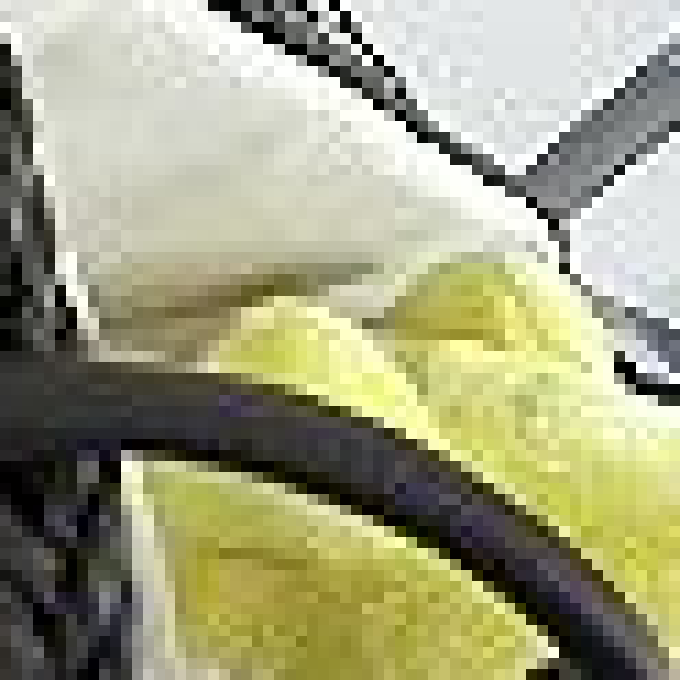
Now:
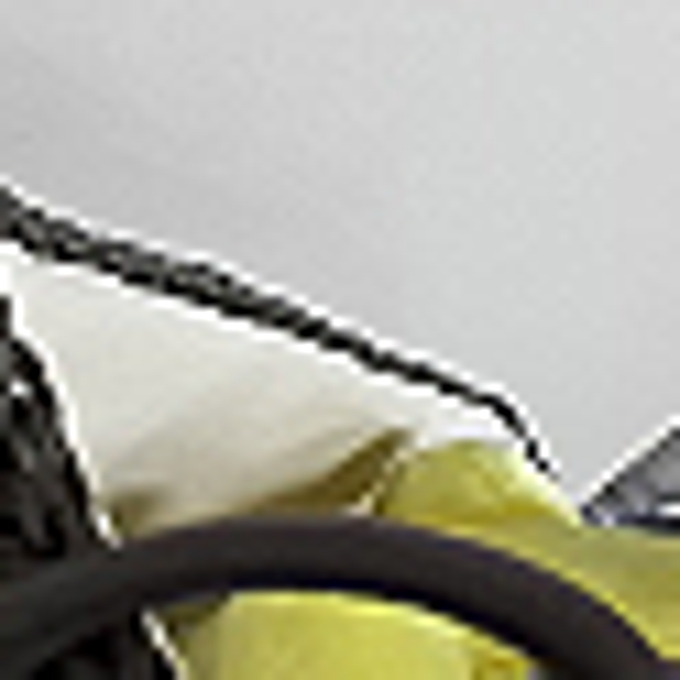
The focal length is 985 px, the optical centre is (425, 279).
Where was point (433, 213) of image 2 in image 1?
out of view
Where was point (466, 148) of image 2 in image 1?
out of view
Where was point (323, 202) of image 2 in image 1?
out of view
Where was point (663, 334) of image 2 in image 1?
out of view
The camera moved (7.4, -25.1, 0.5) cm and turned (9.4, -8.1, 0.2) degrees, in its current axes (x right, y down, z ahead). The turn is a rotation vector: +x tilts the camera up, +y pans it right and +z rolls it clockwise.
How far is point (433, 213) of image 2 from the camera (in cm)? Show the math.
Same point in image 1: out of view, so can't triangulate
Estimated depth ≈ 85.1 cm
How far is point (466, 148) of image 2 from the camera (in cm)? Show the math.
Same point in image 1: out of view, so can't triangulate
Estimated depth ≈ 80.5 cm
